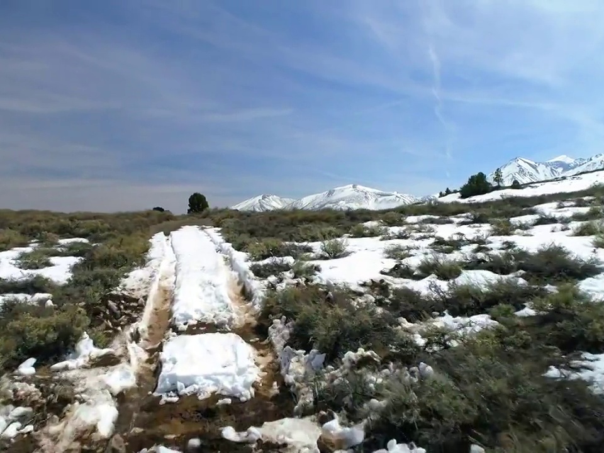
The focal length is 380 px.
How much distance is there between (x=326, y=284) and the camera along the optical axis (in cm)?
829

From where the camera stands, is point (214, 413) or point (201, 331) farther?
point (201, 331)

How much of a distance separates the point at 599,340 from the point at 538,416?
1.74 m

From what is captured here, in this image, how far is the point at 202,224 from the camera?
27.4m

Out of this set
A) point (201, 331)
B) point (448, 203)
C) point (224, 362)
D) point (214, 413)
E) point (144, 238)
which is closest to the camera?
point (214, 413)

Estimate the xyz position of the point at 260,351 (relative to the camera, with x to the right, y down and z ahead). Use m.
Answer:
(-0.72, 2.14, 6.50)

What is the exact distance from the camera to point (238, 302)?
8.73m

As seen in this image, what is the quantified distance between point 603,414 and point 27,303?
8.74 metres

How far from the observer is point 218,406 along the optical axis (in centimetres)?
489

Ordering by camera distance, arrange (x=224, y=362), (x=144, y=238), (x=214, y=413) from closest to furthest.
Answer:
(x=214, y=413) < (x=224, y=362) < (x=144, y=238)

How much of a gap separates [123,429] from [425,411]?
3.44m

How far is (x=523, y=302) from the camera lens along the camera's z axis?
6230 mm

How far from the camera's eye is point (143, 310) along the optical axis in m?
8.09

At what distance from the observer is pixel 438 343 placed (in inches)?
209

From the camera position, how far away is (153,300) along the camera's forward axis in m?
8.78

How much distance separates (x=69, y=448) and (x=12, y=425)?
799 millimetres

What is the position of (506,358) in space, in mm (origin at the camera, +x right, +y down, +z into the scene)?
(2322, 1517, 4568)

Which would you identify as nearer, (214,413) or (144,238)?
(214,413)

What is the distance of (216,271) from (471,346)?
743cm

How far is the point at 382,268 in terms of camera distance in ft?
30.9

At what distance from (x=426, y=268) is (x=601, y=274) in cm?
293

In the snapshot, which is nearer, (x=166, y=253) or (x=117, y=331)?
(x=117, y=331)

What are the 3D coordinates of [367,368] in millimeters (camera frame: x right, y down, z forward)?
(827, 1841, 5029)
